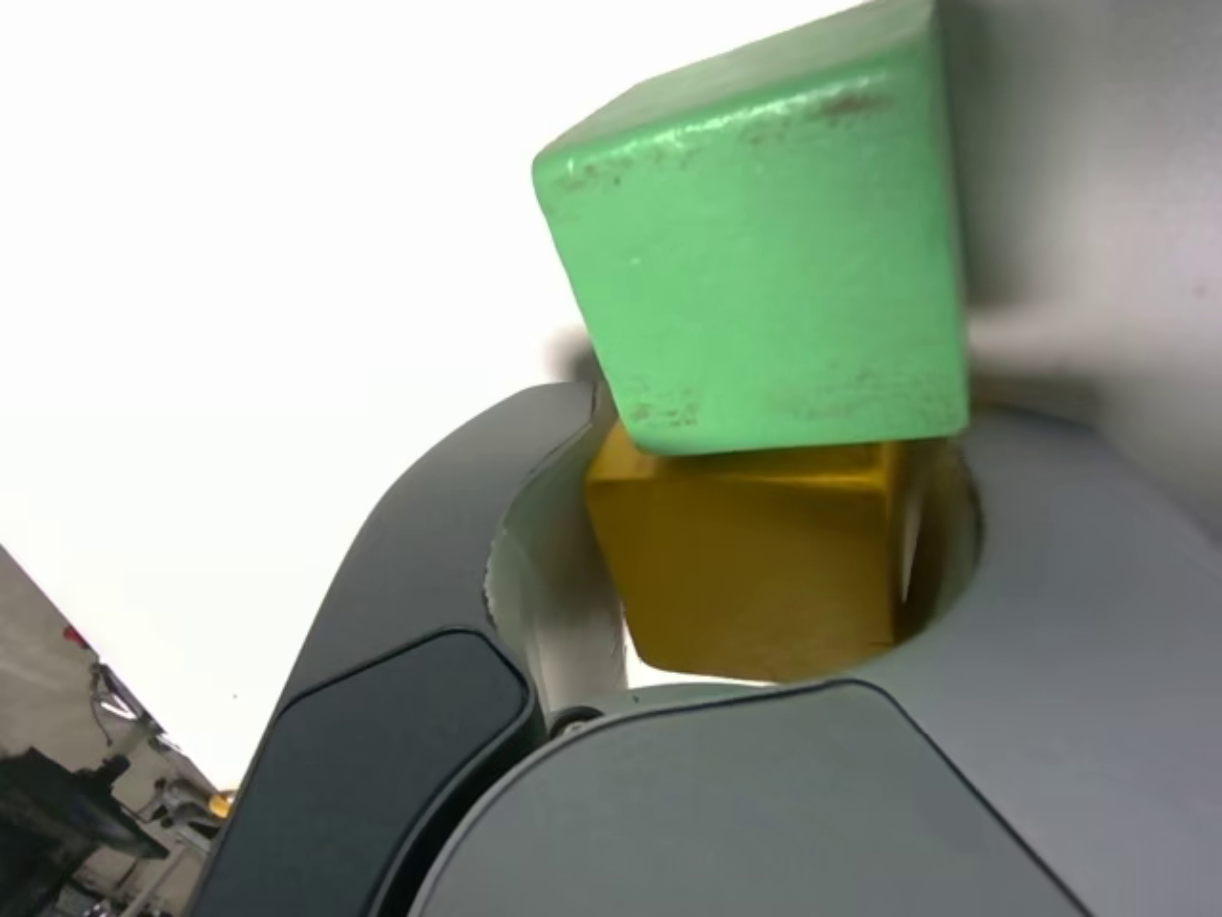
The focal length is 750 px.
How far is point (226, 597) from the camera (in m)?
0.260
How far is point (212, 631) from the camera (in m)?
0.281
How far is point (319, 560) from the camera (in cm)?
22.2
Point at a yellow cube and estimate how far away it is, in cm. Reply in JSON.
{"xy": [757, 564], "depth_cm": 9.9}
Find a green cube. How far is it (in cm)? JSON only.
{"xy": [749, 211], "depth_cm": 7.4}
